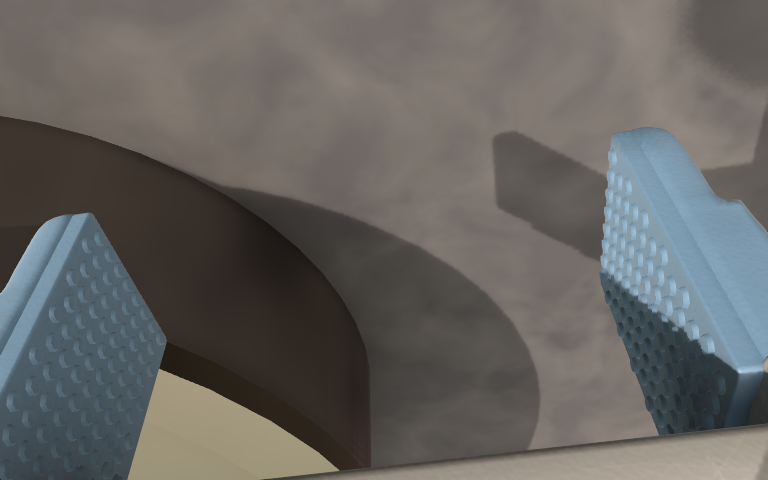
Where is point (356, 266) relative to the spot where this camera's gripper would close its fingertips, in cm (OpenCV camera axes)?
(-0.8, 1.1, 17.2)

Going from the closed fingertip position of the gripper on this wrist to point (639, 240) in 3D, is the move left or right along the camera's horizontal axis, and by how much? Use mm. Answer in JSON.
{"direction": "right", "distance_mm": 45}

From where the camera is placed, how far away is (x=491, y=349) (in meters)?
0.346

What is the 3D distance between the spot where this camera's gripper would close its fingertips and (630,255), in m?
0.050

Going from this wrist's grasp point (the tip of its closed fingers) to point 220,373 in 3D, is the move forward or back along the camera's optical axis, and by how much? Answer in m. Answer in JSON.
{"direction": "forward", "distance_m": 0.072}

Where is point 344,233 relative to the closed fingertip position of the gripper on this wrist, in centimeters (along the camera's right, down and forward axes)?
(-1.3, -0.5, 15.9)

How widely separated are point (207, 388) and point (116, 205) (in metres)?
0.080

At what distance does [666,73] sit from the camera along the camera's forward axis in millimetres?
242

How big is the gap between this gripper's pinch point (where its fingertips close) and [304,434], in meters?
0.111

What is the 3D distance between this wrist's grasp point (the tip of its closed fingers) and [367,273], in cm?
17.6

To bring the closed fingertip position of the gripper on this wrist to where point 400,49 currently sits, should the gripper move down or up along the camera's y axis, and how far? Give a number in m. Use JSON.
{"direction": "up", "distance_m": 0.069}

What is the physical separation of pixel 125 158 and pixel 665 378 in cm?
21.5

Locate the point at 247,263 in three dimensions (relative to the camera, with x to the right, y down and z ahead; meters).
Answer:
(-0.054, 0.009, 0.259)

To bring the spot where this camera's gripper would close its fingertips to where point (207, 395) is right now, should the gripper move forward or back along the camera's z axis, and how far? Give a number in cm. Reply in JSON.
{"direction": "forward", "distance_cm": 6.8}

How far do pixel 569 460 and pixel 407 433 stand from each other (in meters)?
0.347

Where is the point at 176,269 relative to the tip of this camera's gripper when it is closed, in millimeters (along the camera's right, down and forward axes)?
(-68, 9, 100)

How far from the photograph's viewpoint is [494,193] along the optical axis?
10.92 inches

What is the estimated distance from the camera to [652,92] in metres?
0.248

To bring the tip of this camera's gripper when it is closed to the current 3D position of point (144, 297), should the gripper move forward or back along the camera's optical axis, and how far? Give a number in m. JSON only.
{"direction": "forward", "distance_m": 0.084}

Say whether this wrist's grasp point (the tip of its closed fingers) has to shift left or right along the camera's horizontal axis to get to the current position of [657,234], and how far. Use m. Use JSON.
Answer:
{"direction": "right", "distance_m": 0.045}
